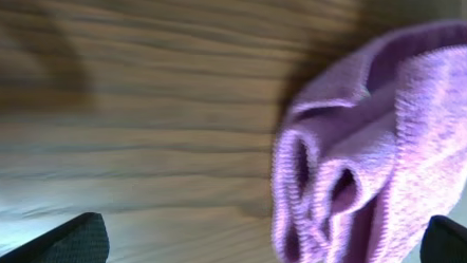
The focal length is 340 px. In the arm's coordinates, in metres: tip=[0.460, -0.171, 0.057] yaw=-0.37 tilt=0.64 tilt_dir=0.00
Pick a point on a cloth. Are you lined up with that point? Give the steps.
Cloth: pixel (417, 131)
Going straight down, the gripper lands at: (175, 159)
Error right in the image ≈ 0.090 m
Error up in the image ≈ 0.011 m
Image right, in the arm's axes = (cos(yaw), sin(yaw)) = (cos(-0.37), sin(-0.37)) = (0.932, -0.362)
Image up, in the arm's axes = (-sin(yaw), cos(yaw)) = (0.362, 0.932)
Move = error right × image right + error up × image up = 0.090 × (0.932, -0.362) + 0.011 × (0.362, 0.932) = (0.088, -0.022) m
Target = tip + move = (0.460, -0.171) + (0.088, -0.022) = (0.548, -0.193) m
Distance to move = √(0.088² + (-0.022)²) = 0.091 m
Lined up (within 0.02 m)? 0.091 ≥ 0.02, so no
